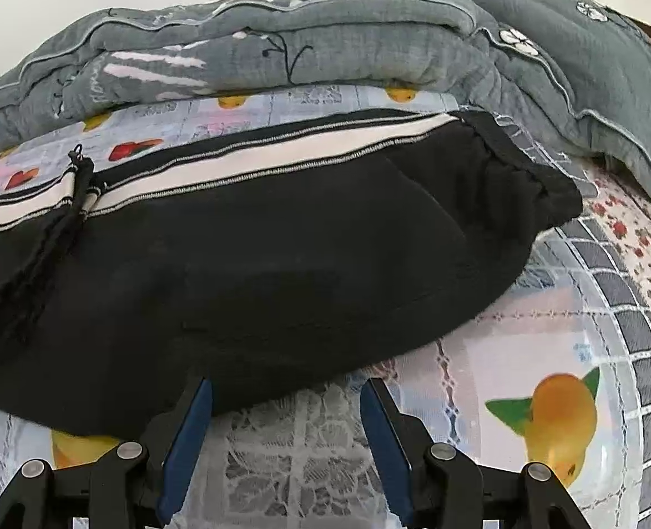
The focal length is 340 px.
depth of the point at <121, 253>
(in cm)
It's 20.9 cm away.
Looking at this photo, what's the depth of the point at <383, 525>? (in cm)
Around 11.3 cm.
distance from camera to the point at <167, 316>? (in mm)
Somewhere near 173 mm.
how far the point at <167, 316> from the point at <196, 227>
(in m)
Around 0.074 m.
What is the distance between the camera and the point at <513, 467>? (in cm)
Roughly 12.5 cm.
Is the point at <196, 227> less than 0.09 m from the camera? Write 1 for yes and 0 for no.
0
